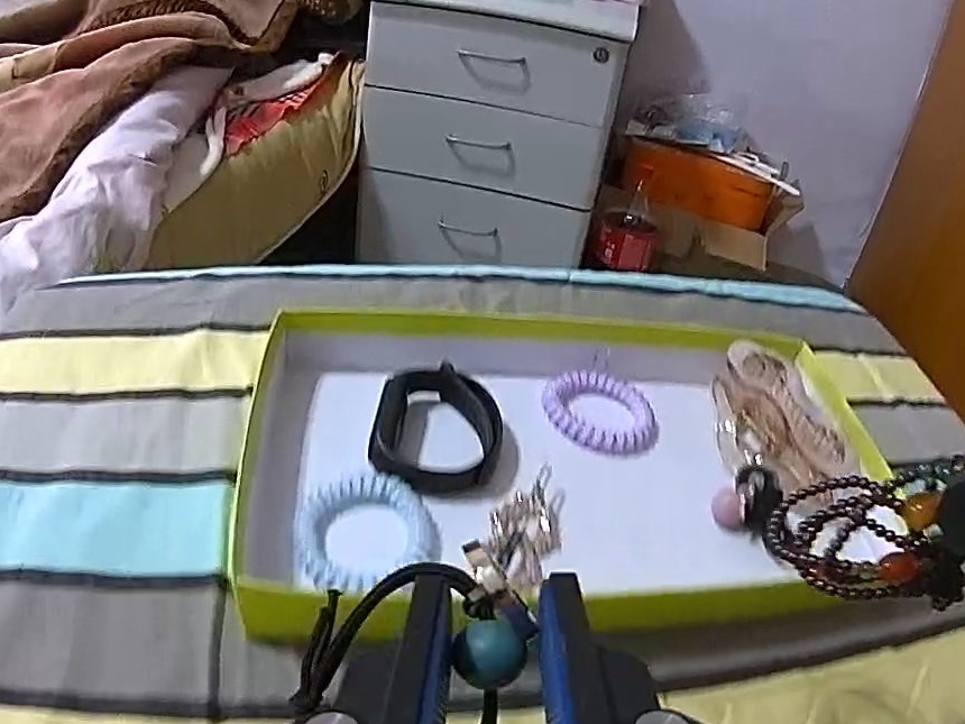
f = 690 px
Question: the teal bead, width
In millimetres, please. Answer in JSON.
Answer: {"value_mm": 13}

